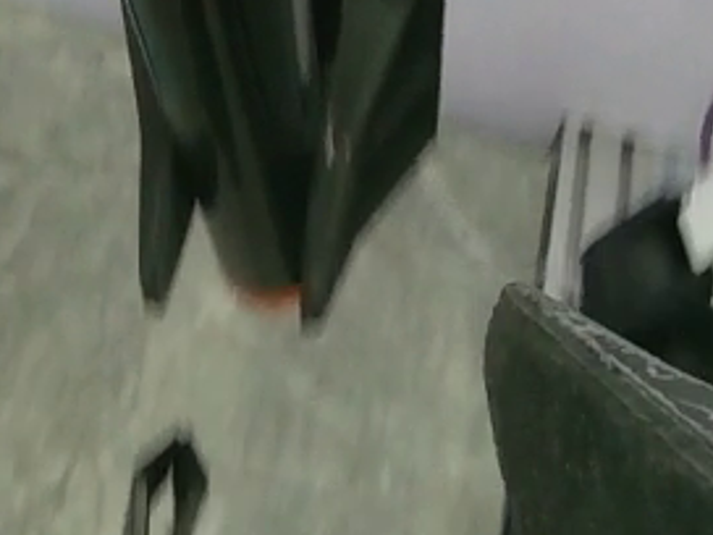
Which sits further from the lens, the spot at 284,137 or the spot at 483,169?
spot at 483,169
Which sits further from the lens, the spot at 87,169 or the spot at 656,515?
spot at 87,169
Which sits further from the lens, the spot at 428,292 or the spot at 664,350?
spot at 428,292
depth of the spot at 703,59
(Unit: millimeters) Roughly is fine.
774
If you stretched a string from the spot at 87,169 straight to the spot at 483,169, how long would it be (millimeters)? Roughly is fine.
265
